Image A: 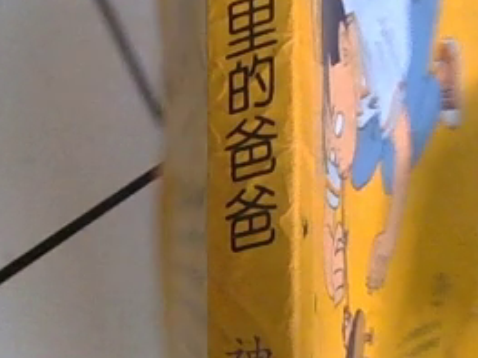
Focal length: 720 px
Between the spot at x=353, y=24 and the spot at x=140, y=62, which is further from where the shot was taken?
the spot at x=140, y=62
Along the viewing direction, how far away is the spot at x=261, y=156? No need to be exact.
81 mm
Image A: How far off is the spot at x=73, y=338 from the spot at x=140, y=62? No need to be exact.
96 mm
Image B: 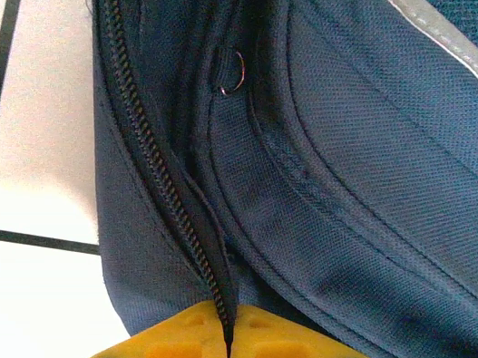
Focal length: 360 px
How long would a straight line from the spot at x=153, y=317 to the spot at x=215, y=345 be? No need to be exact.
58 mm
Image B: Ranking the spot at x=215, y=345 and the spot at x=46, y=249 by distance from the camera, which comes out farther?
the spot at x=46, y=249
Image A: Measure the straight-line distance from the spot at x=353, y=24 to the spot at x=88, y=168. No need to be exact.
127 mm
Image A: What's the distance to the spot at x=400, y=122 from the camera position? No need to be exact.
160 mm
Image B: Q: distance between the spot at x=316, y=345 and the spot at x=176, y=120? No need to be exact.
80 mm
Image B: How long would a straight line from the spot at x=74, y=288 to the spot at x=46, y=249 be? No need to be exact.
18 mm
